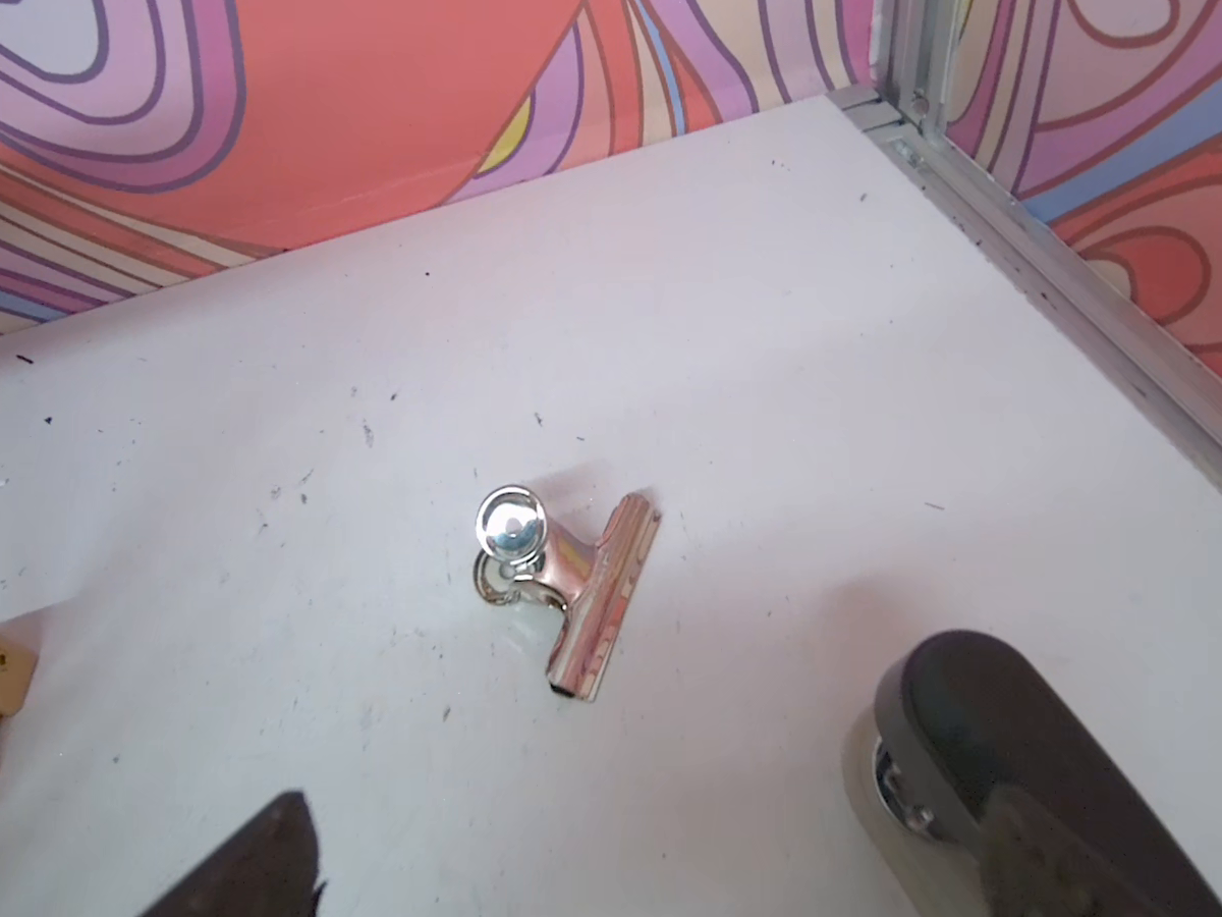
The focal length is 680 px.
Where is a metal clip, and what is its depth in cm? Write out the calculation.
Location: (534, 562)
Edge pixels: (480, 551), (627, 603)
Span in the image = sqrt((627 - 480)**2 + (603 - 551)**2) = 156 px
True span ~ 4.9 cm
Distance from the camera = focal length * true span / span in the image = 680 * 4.9 / 156 = 21.4 cm
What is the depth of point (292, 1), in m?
0.357
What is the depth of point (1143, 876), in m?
0.125
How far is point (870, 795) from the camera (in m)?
0.177
